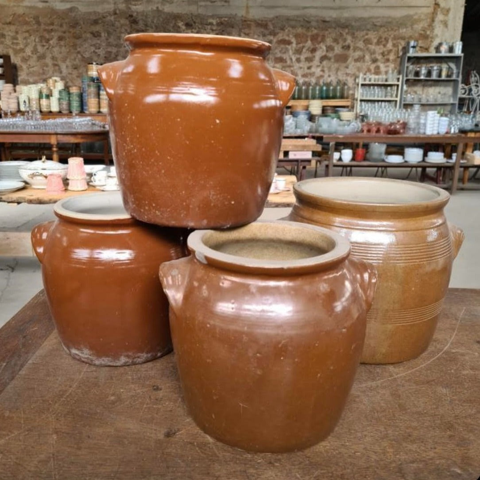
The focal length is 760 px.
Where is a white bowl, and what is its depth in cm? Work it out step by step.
Pixel: (41, 172)
Endpoints: (20, 176), (67, 168)
Apparent size = √((67 − 20)² + (176 − 168)²) = 48 px
Actual size ≈ 25.5 cm
Distance from the camera = focal length × actual size ÷ apparent size = 760 × 25.5 ÷ 48 = 403.8 cm
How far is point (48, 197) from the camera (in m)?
3.740
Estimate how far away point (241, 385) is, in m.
1.520
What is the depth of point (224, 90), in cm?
160.9
